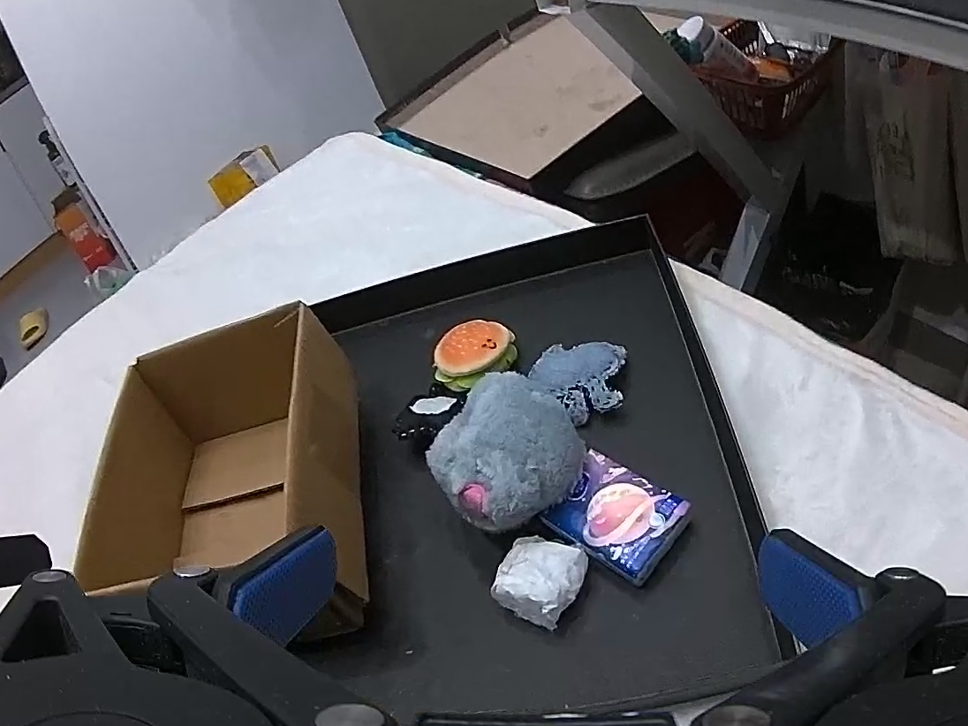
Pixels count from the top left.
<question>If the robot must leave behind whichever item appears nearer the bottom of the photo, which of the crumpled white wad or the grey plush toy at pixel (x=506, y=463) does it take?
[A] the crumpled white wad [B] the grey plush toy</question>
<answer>[B] the grey plush toy</answer>
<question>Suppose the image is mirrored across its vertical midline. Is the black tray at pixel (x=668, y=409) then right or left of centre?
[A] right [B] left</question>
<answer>[B] left</answer>
